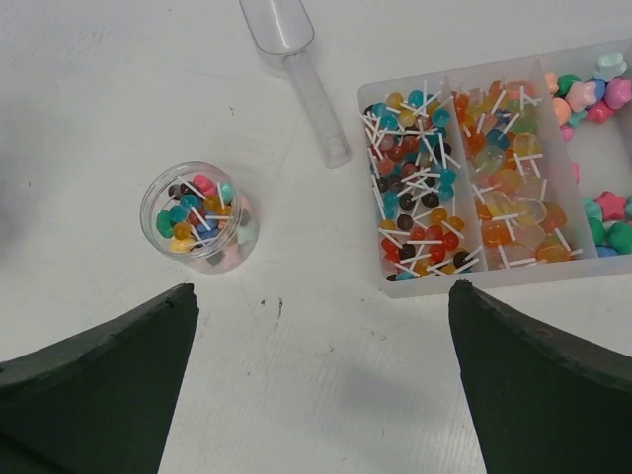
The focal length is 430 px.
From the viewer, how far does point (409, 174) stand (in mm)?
350

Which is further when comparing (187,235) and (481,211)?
(187,235)

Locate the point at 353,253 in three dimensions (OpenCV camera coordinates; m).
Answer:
(0.032, 0.014, 0.365)

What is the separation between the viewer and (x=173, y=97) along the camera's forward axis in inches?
18.45

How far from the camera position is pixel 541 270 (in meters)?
0.288

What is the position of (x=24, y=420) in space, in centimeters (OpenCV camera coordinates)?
(-4.5, 2.8, 6.5)

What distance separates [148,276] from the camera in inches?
15.63

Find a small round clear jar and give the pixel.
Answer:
(146,219)

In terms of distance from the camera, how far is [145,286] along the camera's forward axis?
39.4 centimetres

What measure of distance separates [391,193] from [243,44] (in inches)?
10.08

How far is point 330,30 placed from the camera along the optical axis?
17.98 inches

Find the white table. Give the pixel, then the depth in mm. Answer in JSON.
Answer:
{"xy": [54, 118], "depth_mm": 495}

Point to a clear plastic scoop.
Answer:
[292,48]

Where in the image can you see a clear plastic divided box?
(537, 278)

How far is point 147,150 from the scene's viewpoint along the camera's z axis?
45.0cm

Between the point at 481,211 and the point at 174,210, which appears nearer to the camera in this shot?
the point at 481,211

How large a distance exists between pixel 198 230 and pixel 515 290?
0.260 meters

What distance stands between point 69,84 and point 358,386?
1.563ft

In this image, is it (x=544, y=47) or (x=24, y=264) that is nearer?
(x=544, y=47)

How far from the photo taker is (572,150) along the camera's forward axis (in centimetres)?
35.2

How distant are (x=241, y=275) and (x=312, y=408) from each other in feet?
0.420
